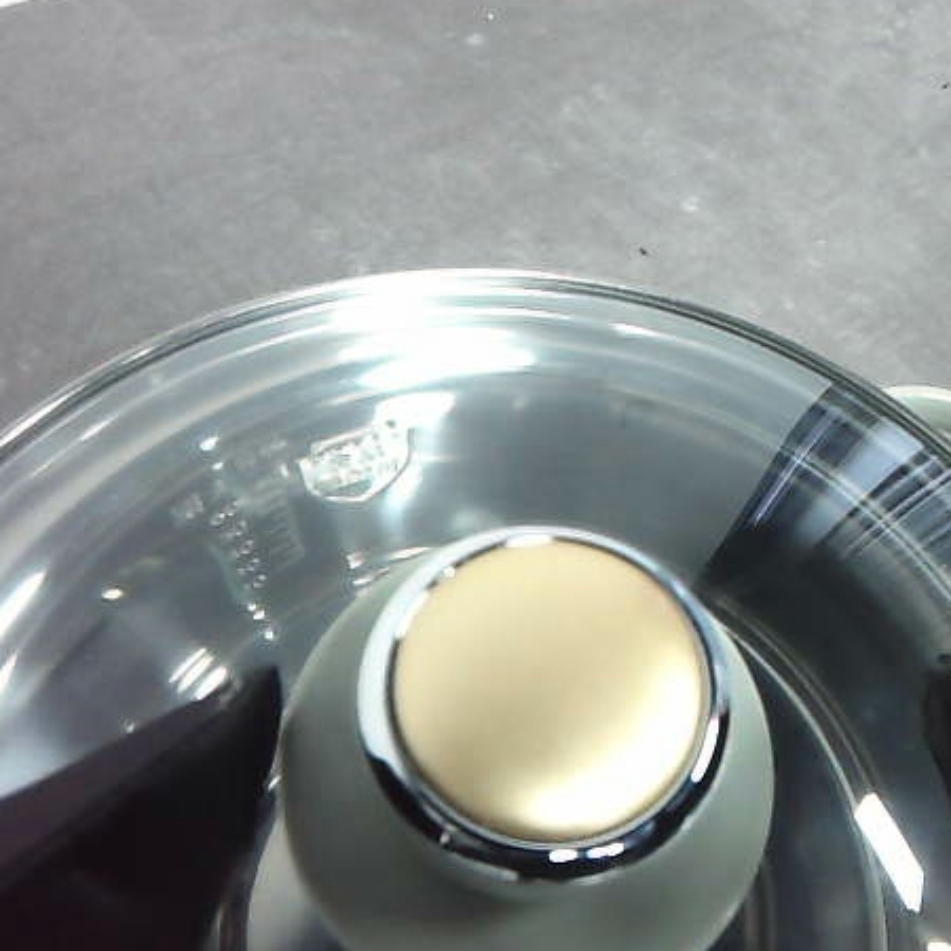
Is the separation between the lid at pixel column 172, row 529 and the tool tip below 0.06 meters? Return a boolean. false
